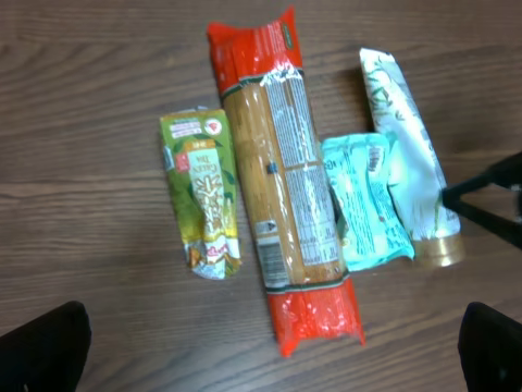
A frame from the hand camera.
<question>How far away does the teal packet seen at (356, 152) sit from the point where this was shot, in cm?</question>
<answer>~33 cm</answer>
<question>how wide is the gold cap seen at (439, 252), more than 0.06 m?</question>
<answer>no</answer>
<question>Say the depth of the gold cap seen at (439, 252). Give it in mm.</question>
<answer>~321 mm</answer>
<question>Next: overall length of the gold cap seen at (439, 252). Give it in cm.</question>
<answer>~4 cm</answer>
